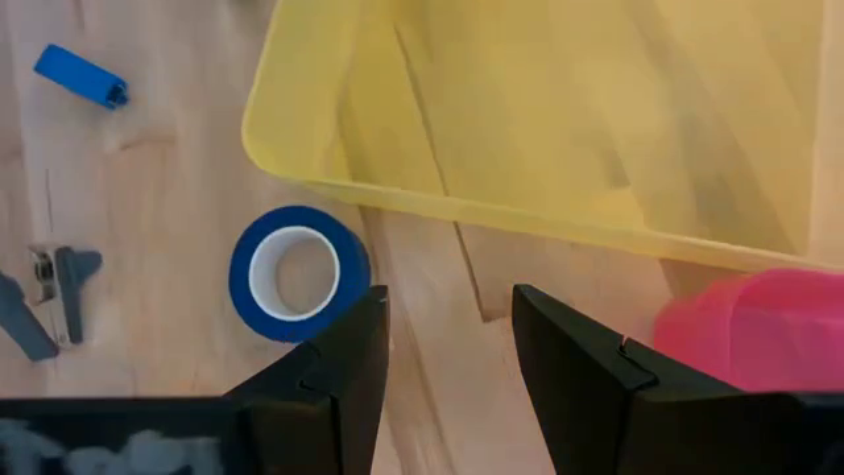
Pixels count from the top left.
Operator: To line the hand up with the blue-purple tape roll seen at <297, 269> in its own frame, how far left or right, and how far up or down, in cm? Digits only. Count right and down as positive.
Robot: -7.3, 3.7
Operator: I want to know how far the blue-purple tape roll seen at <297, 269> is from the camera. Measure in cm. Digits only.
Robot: 21.6
